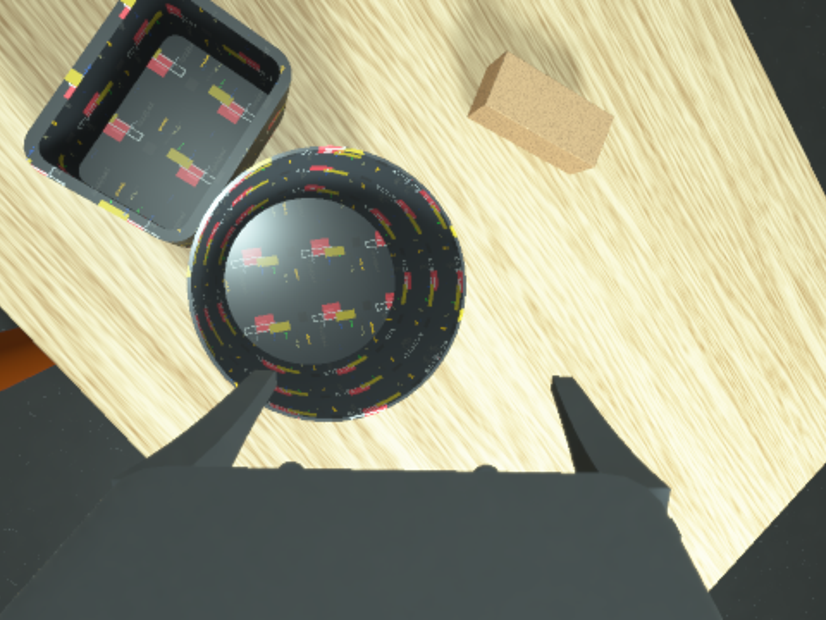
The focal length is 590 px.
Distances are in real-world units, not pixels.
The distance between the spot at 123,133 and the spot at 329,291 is 21 cm.
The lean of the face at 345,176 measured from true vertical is 5°.
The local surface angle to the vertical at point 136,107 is 90°.
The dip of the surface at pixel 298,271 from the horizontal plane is 0°.
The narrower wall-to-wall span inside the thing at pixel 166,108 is 10 cm.
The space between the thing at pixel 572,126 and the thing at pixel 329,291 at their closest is 14 cm.
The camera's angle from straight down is 16°.
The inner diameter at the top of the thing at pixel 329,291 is 19 cm.
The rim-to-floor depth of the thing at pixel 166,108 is 10 cm.
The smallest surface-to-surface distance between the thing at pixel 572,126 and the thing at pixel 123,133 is 18 cm.
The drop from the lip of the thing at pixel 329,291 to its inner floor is 16 cm.
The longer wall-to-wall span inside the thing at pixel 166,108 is 15 cm.
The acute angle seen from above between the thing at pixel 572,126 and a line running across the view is 23°.
